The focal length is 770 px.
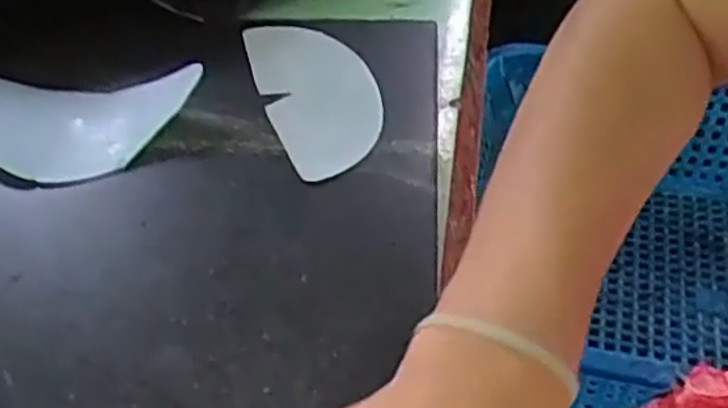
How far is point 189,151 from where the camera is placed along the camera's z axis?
0.430 m

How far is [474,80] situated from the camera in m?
0.512

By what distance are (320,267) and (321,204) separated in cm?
4.1

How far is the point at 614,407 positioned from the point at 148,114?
0.345 m

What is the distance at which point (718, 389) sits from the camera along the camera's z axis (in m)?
0.406

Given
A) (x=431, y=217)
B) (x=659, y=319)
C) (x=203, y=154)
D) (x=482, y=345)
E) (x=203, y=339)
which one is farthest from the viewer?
(x=659, y=319)

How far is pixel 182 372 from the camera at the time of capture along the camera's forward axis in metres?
0.328

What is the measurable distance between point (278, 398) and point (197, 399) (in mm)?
34

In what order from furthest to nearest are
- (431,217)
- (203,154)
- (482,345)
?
1. (203,154)
2. (431,217)
3. (482,345)

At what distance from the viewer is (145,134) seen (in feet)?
1.396

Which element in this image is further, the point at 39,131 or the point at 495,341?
the point at 39,131

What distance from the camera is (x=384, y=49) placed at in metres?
0.489

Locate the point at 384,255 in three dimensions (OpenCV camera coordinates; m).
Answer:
(0.010, 0.025, 0.368)

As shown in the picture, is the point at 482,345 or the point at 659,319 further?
the point at 659,319

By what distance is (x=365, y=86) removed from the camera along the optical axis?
0.456 meters

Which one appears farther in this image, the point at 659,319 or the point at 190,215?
the point at 659,319

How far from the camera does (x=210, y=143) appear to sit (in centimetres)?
43.1

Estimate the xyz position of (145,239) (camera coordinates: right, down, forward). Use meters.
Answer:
(-0.108, 0.018, 0.379)

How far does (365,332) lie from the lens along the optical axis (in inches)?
13.31

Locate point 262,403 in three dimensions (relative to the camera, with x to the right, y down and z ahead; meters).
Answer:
(-0.042, 0.082, 0.317)

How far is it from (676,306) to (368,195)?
1.329 feet

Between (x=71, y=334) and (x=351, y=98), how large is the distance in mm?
203

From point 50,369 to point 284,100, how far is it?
20.0cm
